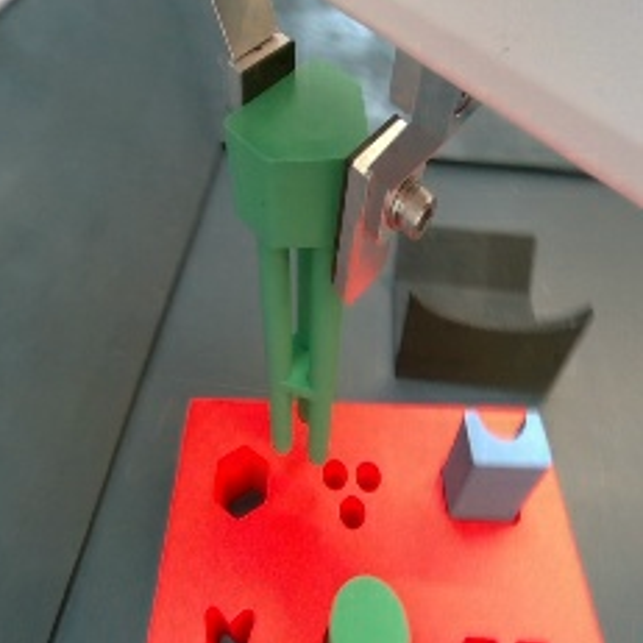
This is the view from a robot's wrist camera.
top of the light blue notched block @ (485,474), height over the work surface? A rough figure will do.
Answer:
It reaches 0.10 m.
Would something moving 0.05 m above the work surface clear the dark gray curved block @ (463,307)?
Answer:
No
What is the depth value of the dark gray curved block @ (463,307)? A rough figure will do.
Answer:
Approximately 0.38 m.
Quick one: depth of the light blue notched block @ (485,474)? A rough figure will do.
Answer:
Somewhere near 0.22 m.
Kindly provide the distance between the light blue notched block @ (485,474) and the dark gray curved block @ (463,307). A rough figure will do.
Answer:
Roughly 0.19 m.
